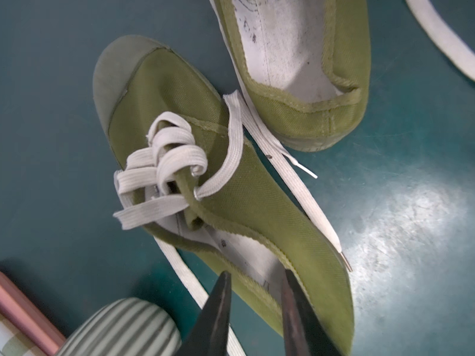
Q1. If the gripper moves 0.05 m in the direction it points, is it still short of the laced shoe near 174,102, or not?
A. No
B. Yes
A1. B

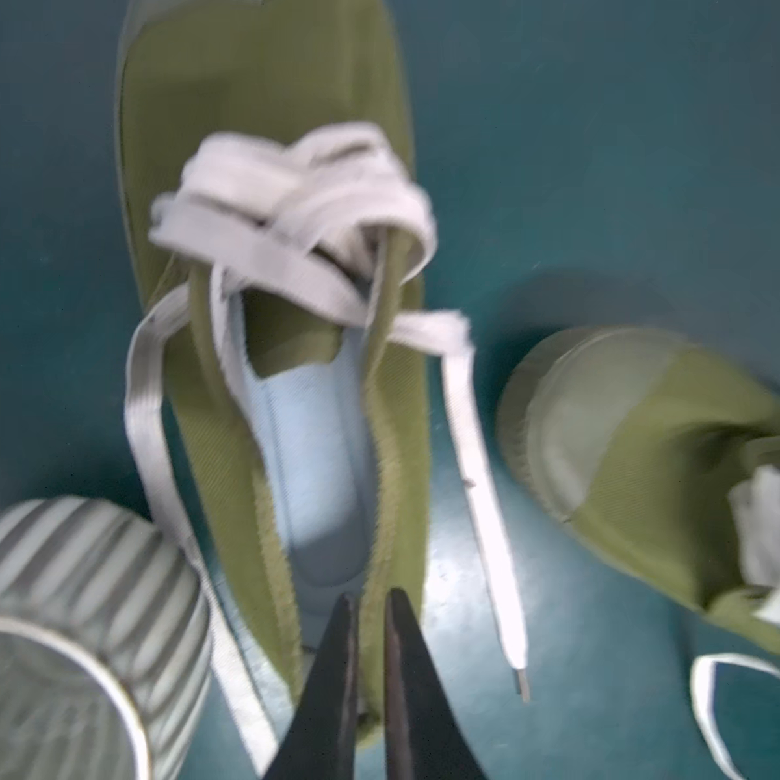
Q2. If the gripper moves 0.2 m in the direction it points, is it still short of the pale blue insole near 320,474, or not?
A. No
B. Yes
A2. A

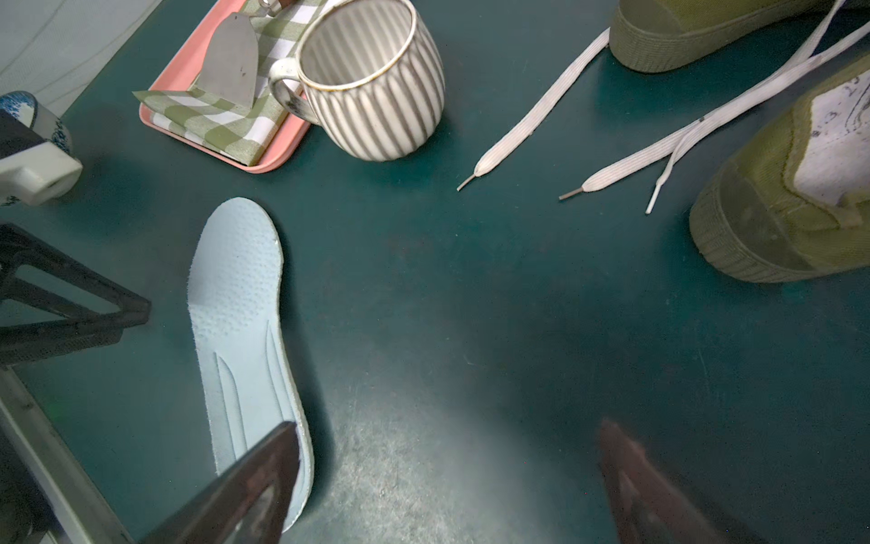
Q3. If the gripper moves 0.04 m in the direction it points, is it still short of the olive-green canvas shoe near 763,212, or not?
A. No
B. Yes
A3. B

